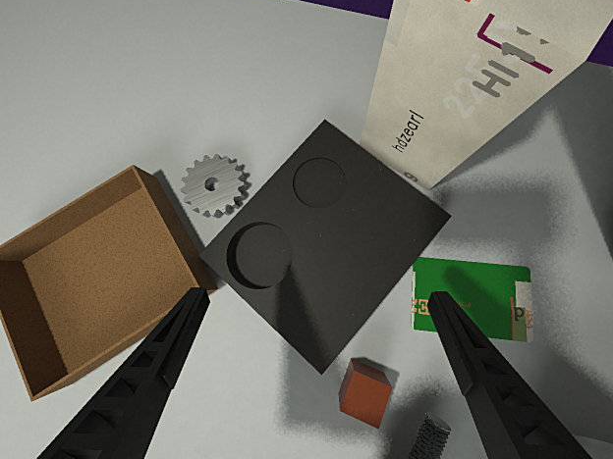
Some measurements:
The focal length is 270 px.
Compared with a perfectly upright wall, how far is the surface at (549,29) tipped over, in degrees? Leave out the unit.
90
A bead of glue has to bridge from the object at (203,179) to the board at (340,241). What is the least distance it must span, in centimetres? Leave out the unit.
0.8
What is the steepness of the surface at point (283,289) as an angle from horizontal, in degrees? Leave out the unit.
0
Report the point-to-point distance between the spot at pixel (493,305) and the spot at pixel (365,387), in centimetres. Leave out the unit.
11.2
